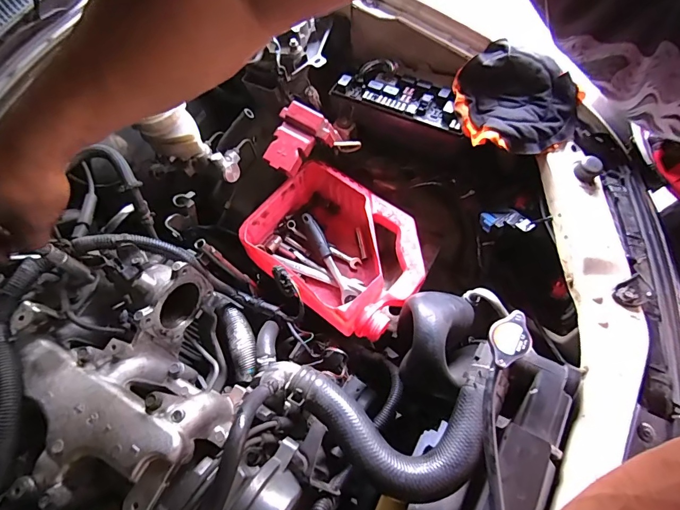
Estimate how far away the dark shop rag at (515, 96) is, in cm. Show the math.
Endpoints: (452, 90), (578, 90)
True size ≈ 18.3 cm
Size in the image = 578 - 452 = 126 px
Focal length ≈ 400 px
Depth = focal length · true size / size in the image = 400 · 18.3 / 126 = 58.1 cm
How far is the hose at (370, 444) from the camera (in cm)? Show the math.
Endpoints: (288, 387), (484, 409)
True size ≈ 21.4 cm
Size in the image = √((484 - 288)² + (409 - 387)²) = 197 px
Depth = focal length · true size / size in the image = 400 · 21.4 / 197 = 43.5 cm
